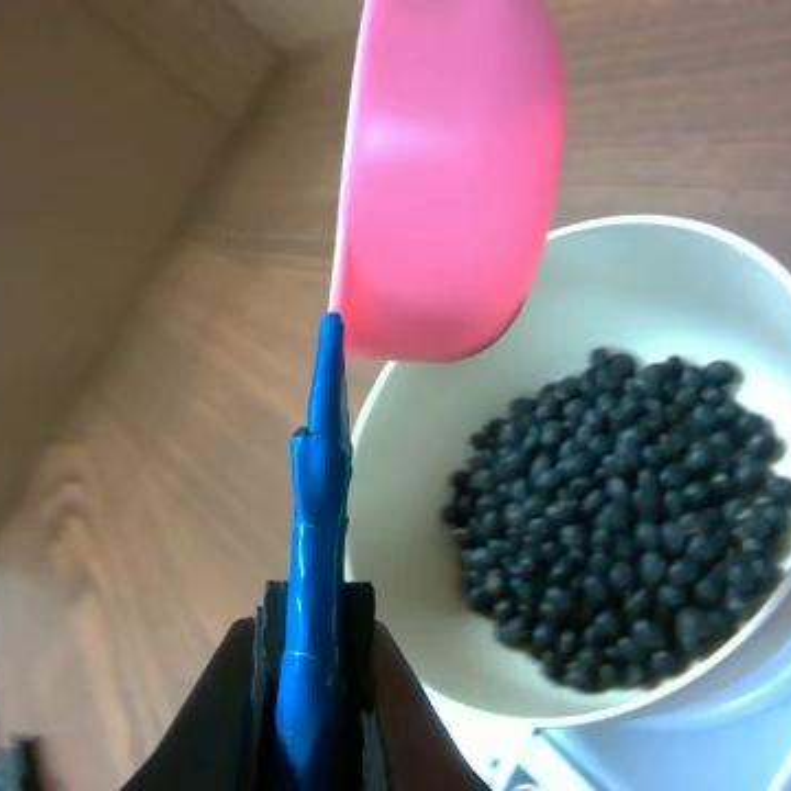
the pink scoop at 455,135 observed depth ... 0.116 m
the scale at 743,739 observed depth ... 0.217 m
the white bowl at 660,286 observed depth ... 0.244 m
